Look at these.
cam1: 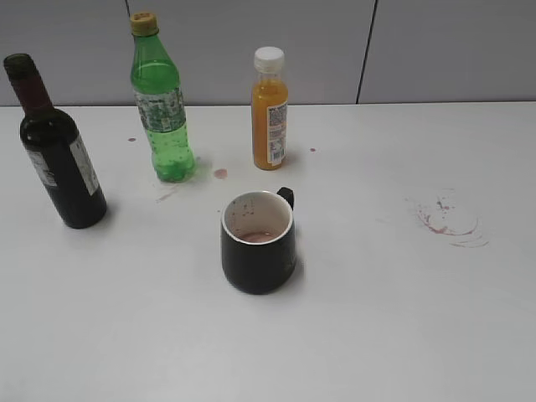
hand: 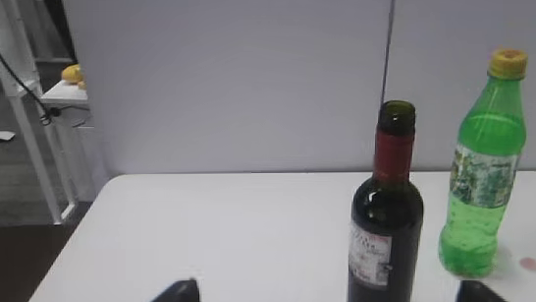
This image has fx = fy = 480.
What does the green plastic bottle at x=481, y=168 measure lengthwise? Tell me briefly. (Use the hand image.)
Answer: It's about 240 millimeters long.
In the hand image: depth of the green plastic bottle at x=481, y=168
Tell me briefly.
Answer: Roughly 454 millimeters from the viewpoint.
